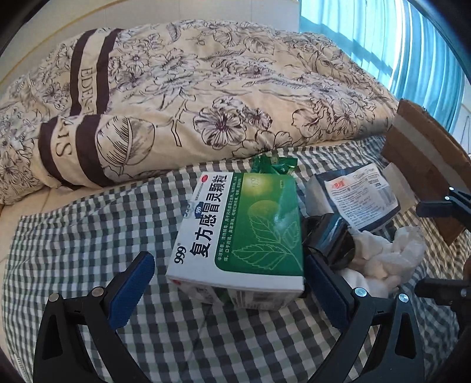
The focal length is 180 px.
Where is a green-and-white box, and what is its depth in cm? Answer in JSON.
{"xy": [238, 252], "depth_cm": 9.8}
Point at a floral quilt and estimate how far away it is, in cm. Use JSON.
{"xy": [118, 105], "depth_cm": 27.9}
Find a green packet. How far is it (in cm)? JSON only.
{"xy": [264, 164], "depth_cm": 24.0}
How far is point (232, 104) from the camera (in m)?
0.252
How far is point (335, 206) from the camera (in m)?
0.160
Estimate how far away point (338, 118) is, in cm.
28.4
